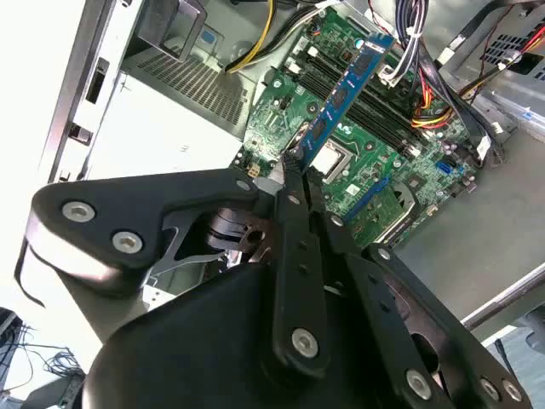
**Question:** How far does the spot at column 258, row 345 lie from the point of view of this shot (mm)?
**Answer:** 66 millimeters

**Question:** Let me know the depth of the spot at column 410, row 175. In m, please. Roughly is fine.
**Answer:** 0.37 meters

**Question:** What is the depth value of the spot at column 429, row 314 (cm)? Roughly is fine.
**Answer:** 10 centimeters

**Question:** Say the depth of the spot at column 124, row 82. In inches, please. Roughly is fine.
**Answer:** 8 inches

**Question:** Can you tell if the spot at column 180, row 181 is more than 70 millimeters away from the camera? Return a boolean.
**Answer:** True

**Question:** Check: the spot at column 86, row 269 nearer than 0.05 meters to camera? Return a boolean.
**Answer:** False

